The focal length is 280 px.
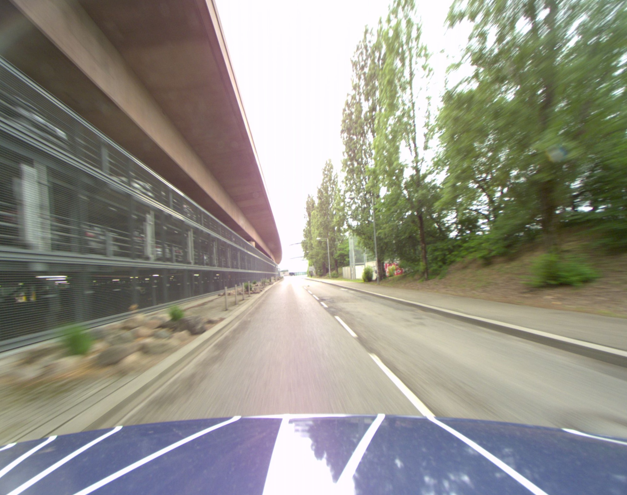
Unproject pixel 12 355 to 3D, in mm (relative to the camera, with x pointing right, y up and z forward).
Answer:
(-5969, -2114, 4788)

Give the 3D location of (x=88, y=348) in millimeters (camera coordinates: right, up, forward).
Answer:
(-4013, -1782, 4445)

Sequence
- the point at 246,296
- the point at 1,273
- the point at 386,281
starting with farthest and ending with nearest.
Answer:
the point at 386,281
the point at 246,296
the point at 1,273

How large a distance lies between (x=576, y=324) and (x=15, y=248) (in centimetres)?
1309

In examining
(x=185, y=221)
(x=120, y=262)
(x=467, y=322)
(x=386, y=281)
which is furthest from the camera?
(x=386, y=281)

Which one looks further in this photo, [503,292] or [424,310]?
[503,292]

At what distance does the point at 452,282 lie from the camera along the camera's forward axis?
18975 mm

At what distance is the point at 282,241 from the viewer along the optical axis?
252 feet

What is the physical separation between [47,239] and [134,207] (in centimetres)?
457

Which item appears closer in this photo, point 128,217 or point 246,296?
point 128,217

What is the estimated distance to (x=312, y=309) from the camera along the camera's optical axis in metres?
12.2

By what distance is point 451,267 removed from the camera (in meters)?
21.6

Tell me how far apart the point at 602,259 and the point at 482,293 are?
13.9 feet

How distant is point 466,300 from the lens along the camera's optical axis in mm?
13173

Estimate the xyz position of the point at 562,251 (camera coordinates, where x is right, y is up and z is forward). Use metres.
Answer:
(11.41, -0.26, 14.27)

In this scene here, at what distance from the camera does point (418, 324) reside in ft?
28.3

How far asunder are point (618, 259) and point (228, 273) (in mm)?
22632

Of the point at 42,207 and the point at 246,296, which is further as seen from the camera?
the point at 246,296

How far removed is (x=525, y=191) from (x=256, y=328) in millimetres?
11382

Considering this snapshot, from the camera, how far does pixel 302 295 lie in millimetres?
19456

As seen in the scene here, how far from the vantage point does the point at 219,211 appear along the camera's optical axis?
27.7 metres

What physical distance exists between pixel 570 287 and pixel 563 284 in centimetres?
21

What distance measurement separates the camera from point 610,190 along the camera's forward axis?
11815 millimetres
